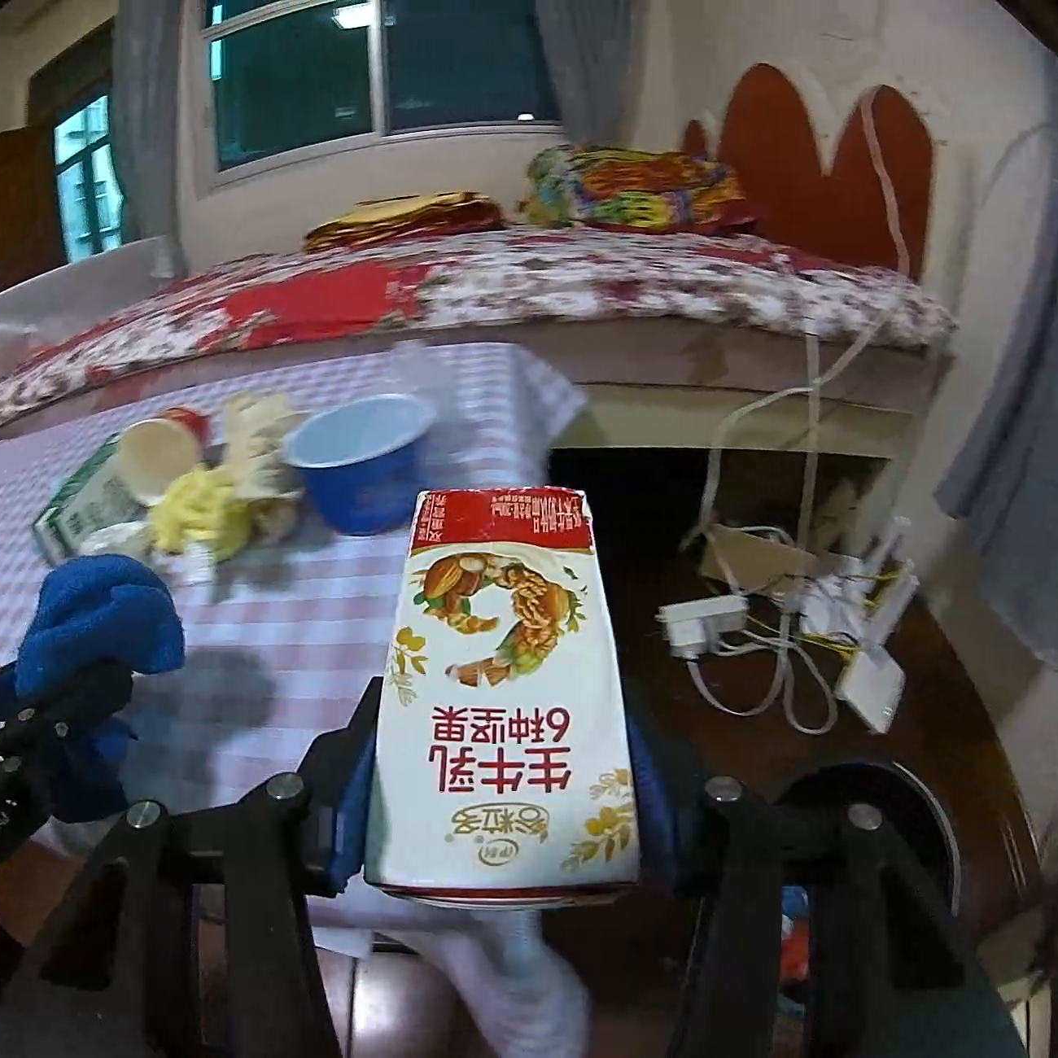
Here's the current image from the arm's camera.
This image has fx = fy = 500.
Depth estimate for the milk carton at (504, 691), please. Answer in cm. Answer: Close to 10.0 cm.
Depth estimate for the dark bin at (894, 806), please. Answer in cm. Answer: Close to 31.5 cm.
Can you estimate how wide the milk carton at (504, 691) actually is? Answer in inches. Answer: It measures about 2.0 in.
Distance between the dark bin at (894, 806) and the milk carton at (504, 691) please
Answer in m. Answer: approx 0.471 m
